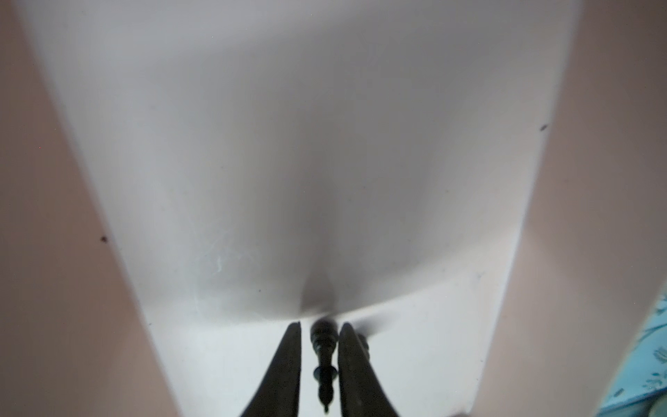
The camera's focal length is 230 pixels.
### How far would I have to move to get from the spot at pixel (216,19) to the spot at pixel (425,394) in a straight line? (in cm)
19.4 centimetres

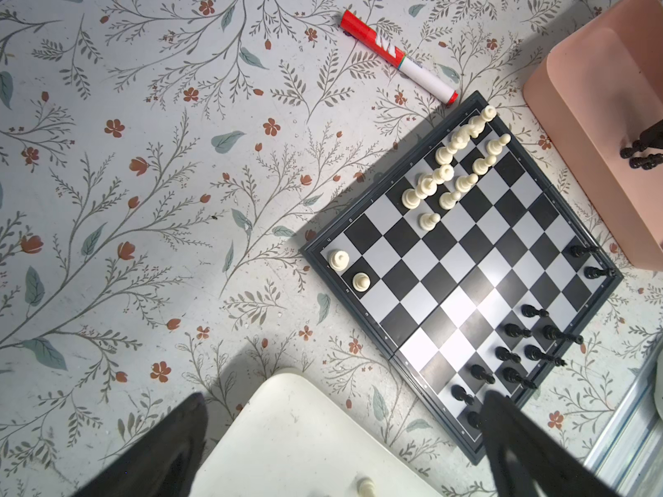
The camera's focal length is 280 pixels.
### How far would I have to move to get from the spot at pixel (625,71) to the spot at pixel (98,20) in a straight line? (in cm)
60.0 centimetres

